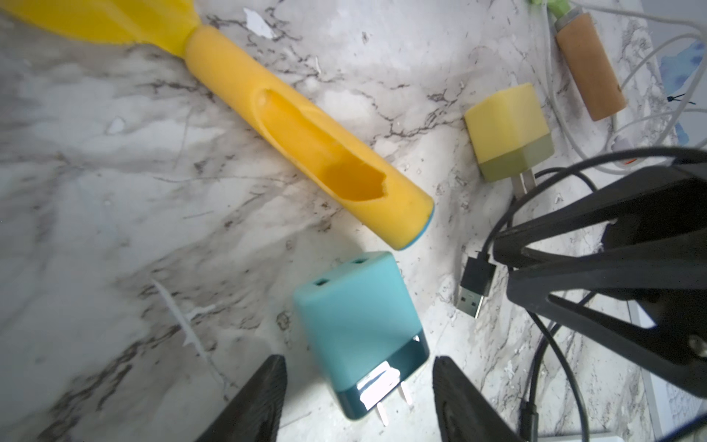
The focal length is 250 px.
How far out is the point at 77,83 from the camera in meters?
0.08

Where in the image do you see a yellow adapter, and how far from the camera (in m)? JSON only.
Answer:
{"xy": [506, 130], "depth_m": 0.139}

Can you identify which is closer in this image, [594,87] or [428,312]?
[428,312]

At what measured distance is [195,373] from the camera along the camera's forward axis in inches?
3.47

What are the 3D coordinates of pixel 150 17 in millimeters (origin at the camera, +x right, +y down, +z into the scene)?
(-69, -64, 82)

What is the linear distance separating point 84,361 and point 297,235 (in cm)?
7.5

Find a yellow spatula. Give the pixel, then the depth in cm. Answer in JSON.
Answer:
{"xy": [306, 134], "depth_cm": 9.1}

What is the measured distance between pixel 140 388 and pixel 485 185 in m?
0.19

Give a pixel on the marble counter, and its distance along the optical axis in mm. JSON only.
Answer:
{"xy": [114, 191], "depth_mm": 83}

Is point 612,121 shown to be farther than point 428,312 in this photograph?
Yes

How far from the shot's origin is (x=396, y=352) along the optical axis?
93mm

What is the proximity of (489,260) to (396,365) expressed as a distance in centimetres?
9.8

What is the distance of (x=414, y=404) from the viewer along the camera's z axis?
0.415 ft

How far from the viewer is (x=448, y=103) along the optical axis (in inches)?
6.07

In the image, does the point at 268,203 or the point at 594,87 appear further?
the point at 594,87

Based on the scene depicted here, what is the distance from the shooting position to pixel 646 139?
11.70 inches

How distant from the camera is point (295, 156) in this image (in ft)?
0.31

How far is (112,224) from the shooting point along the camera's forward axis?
8.2 centimetres

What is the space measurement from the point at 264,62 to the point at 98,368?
4.69 inches

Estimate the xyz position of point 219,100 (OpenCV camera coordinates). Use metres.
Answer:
(-0.054, -0.046, 0.098)

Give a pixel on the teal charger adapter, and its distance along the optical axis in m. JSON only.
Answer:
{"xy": [357, 325], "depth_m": 0.088}
